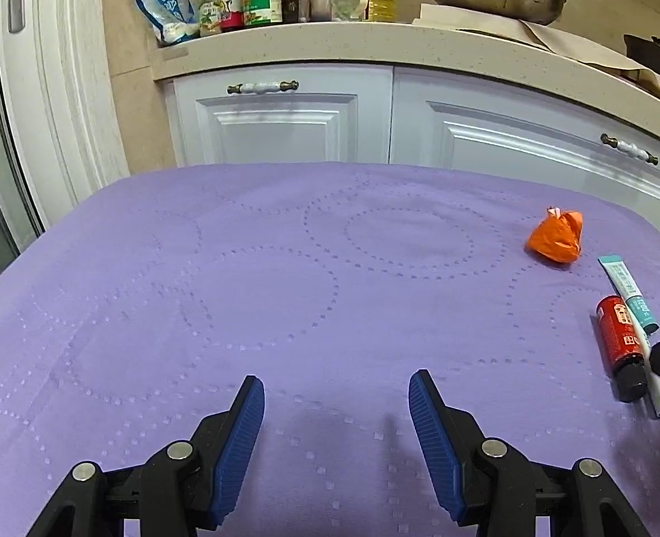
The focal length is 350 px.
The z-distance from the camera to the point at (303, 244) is 25.2 cm.
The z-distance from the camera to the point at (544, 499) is 5.7 cm.
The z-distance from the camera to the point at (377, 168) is 37.3 cm.
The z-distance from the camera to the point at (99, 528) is 4.5 cm.
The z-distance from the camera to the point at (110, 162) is 45.1 cm.
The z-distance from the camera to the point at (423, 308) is 19.7 cm.
